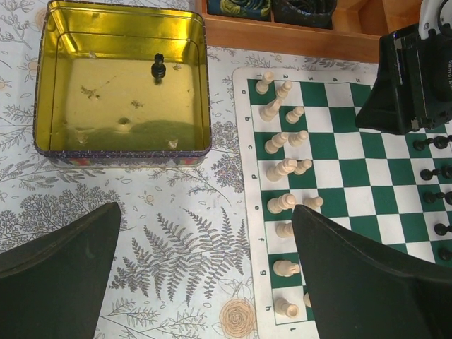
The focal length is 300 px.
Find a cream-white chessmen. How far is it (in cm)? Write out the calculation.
Position in the image: (265, 81)
Edges: (258, 93), (270, 71)
Apparent span = sqrt((270 - 258)^2 + (93 - 71)^2) = 25 px
Physical span ≈ 3.3 cm
Distance = focal length * physical span / apparent span = 300 * 3.3 / 25 = 39.6 cm
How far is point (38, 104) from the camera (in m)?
0.289
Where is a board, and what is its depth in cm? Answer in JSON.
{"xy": [363, 176], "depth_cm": 39.1}
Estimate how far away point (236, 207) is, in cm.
35.1
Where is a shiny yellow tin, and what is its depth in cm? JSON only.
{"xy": [119, 116], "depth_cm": 34.9}
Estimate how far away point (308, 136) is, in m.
0.362
